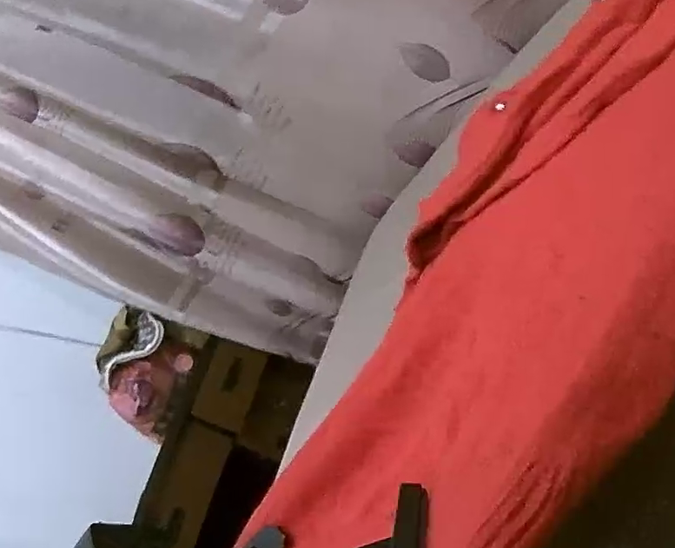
camera distance: the point at 194,406 less than the leaf-patterned curtain at 110,34? -> Nope.
I need to know if the point at 67,362 is closer than 2 ft to the camera. -> Nope.
Find the depth of the point at 23,202. [feet] Use a full sentence. -> The point at 23,202 has a depth from the camera of 4.2 ft.
Quick one: depth of the point at 311,141 in feet? Use a full sentence. -> The point at 311,141 sits 2.8 ft from the camera.
Any idea how far the leaf-patterned curtain at 110,34 is from the point at 290,11 in feet? Use a full sentence. -> Going straight from the leaf-patterned curtain at 110,34 to the point at 290,11 covers 1.0 ft.
Check: the point at 290,11 nearer than 3 ft to camera? -> Yep.
distance from camera to the point at 82,210 in feet? Use a full sentence. -> The camera sees the point at 82,210 at a depth of 3.9 ft.
How far away from the viewer does the point at 81,494 sit in feet? Use a full sentence. -> The distance from the camera to the point at 81,494 is 4.9 ft.
